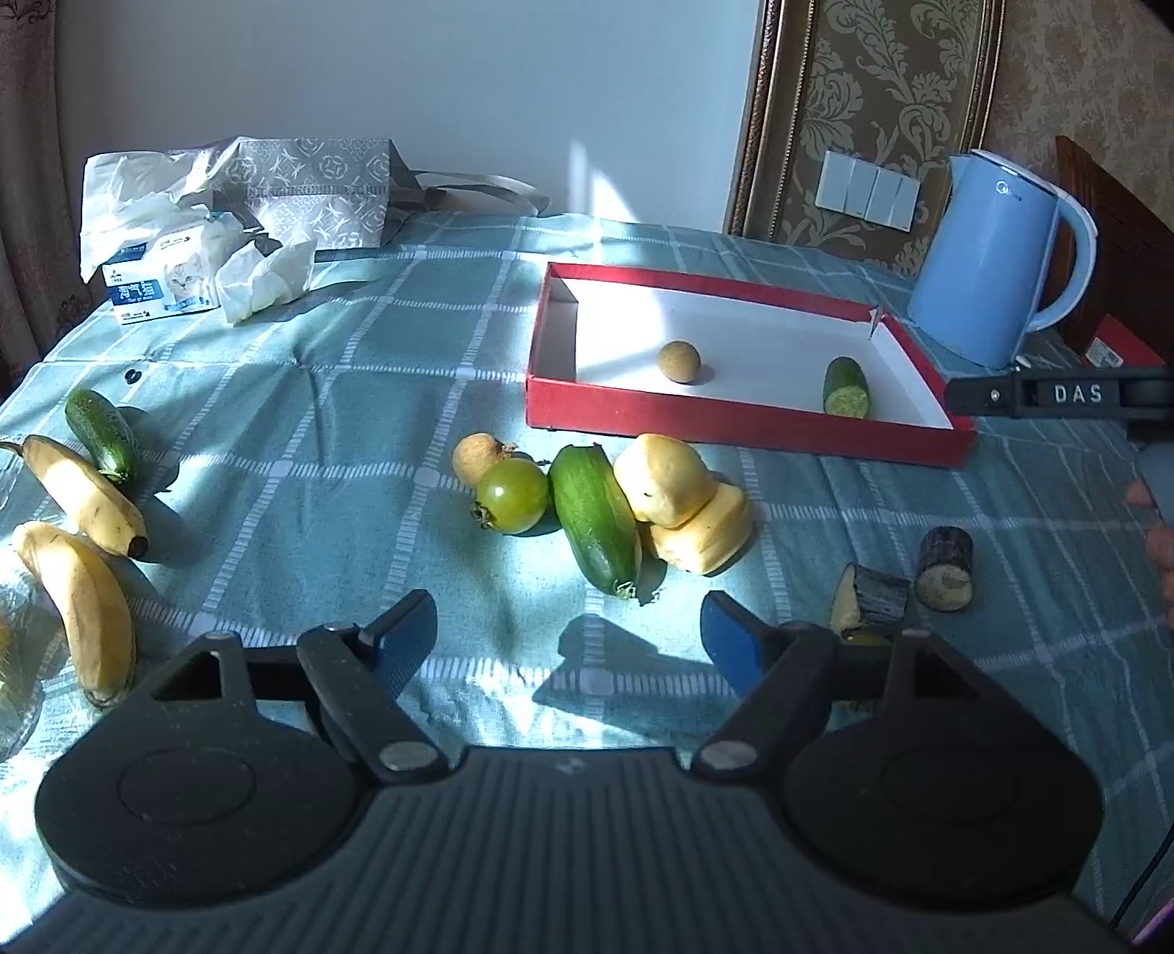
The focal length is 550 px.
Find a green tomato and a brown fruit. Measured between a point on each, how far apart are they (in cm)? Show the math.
Green tomato: pixel (512, 496), depth ≈ 24.4 cm
Brown fruit: pixel (475, 456), depth ≈ 26.6 cm
Gap across the image ≈ 2.7 cm
Depth gap = 26.6 - 24.4 = 2.2 cm
Straight-line distance = sqrt(gap across the image^2 + depth gap^2) = sqrt(2.7^2 + 2.2^2) = 3.5 cm
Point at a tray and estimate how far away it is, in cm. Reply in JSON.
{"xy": [734, 432], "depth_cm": 31.1}
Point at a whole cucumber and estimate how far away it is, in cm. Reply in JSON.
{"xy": [593, 518], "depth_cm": 23.3}
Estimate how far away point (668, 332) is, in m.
0.416
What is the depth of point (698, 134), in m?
0.678
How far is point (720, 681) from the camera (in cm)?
20.7
